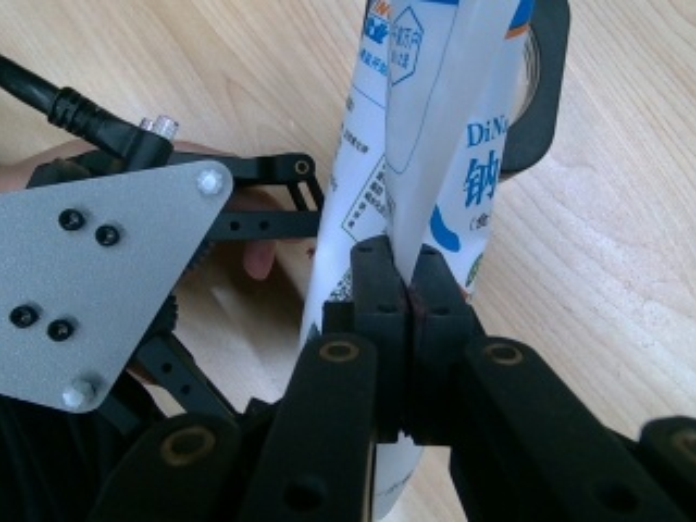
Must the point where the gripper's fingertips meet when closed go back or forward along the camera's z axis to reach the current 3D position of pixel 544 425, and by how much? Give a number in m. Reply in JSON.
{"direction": "back", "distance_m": 0.055}

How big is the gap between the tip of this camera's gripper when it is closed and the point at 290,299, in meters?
0.150

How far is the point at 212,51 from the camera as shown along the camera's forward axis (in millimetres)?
258

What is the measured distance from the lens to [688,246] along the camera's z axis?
24.1 cm

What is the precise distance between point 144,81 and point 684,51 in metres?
0.287

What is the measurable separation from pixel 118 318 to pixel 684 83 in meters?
0.284

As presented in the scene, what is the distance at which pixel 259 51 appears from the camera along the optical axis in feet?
0.840

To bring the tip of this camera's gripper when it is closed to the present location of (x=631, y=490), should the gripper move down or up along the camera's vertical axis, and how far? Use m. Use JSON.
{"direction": "down", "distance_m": 0.017}

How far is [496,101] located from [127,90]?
23.0 centimetres

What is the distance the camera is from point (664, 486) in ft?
0.178

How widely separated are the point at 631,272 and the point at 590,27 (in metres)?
0.131

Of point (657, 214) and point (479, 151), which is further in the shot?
point (657, 214)

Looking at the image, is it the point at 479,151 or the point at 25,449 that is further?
the point at 25,449

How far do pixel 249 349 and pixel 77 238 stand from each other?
15.2cm

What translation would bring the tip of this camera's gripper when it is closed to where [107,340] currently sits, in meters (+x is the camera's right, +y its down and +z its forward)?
(-0.076, 0.015, 0.017)

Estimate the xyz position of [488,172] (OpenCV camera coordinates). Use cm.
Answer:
(3.4, -2.1, 11.4)

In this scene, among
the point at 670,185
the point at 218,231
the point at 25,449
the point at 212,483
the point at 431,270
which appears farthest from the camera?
the point at 25,449

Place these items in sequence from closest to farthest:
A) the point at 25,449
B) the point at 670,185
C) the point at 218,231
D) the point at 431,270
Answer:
the point at 431,270 → the point at 218,231 → the point at 670,185 → the point at 25,449

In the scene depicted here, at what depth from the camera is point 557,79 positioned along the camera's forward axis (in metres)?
0.166

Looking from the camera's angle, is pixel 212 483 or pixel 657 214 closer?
pixel 212 483

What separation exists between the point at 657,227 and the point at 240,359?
231mm

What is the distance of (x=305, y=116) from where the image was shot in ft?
0.835

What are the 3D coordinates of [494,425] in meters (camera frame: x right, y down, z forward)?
(0.019, 0.022, 0.062)

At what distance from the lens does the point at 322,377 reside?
67 mm

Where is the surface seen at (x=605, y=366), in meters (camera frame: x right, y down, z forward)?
(0.134, 0.055, 0.244)

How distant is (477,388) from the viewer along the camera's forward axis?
0.068 m

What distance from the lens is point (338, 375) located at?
6.7 cm
